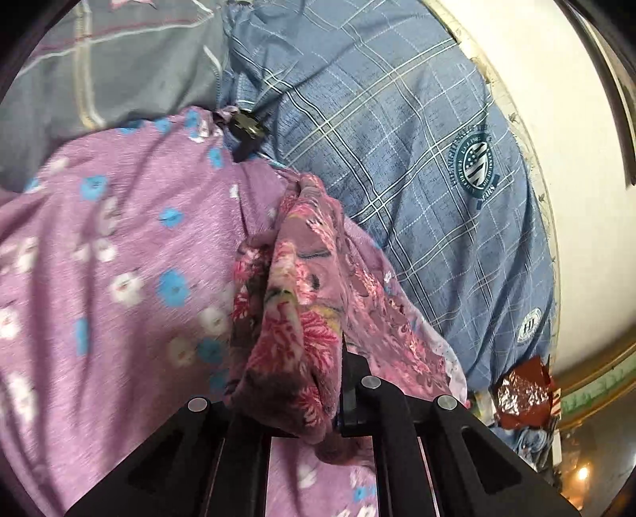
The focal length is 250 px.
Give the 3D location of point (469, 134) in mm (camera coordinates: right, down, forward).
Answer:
(259, -238, 320)

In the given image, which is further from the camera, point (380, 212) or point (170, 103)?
point (380, 212)

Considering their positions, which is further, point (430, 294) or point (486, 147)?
point (430, 294)

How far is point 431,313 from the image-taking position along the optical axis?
47.9 centimetres

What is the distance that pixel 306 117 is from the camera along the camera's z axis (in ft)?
1.020

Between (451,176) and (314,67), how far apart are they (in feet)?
0.927

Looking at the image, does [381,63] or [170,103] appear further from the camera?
[381,63]

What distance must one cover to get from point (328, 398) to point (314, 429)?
0.012 meters

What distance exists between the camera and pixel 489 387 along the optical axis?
643 millimetres

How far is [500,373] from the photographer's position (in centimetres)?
57.6

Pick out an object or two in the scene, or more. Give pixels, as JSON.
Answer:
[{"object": "pink flower cloth", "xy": [294, 317]}, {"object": "purple blanket", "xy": [119, 259]}]

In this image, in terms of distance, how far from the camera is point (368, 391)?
2.86 inches

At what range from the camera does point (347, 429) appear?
0.212 ft

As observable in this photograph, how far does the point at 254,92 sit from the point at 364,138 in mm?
181

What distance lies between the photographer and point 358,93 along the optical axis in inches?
11.56

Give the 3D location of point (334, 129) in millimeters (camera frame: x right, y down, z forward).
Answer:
(22, -209, 320)

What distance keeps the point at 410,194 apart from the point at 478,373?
1.874 feet

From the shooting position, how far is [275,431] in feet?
0.209
